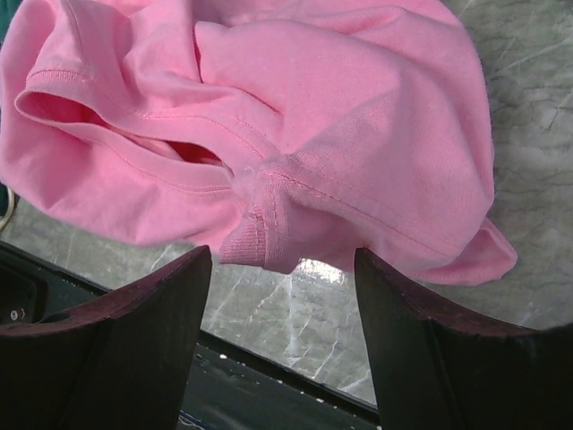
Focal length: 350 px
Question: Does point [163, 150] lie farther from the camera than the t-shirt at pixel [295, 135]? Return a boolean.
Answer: True

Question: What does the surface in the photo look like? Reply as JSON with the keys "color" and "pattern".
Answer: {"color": "grey", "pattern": "marbled"}

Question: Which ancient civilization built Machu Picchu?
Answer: The Inca

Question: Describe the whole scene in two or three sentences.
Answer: A piece of pink fabric clothing with stitched seams lies bunched up on a grey, marbled surface. Two dark gripper fingers reach in from the bottom of the view, close to a folded edge of the cloth. A dark, straight-edged object runs across the lower part of the picture behind the fingers.

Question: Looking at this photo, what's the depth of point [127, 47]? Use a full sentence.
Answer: The camera is separated from point [127, 47] by 23.6 cm.

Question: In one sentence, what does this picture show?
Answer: A dark two-fingered gripper is positioned at a crumpled pink garment.

